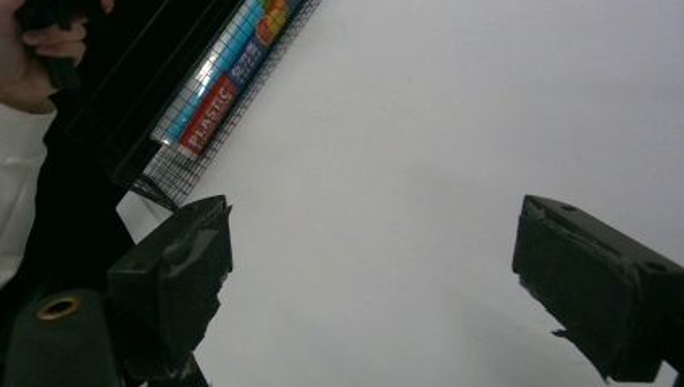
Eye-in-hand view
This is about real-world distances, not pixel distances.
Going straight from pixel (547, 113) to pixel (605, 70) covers 3.6 cm.
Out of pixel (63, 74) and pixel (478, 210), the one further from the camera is pixel (63, 74).
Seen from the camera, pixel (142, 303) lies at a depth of 6.1 cm.
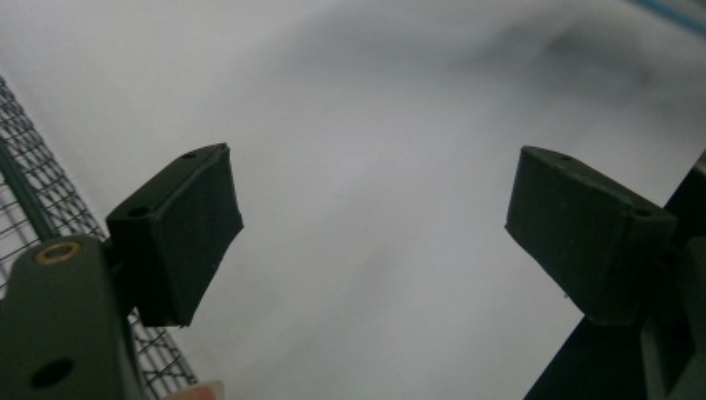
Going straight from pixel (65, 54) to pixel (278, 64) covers 13.5 cm.
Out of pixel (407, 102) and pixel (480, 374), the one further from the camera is pixel (407, 102).
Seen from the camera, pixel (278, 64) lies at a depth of 25.0 cm.
